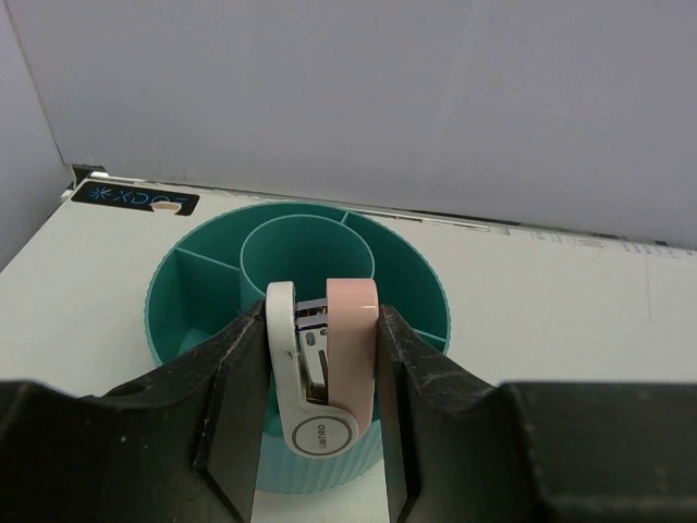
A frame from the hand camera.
How far from the camera would you say the spot at pixel (498, 222) is? 497 mm.
How far off is the spot at pixel (263, 338) from whoever took this picture? 129 mm.
What distance is the spot at pixel (684, 169) from the camera at? 432 mm.
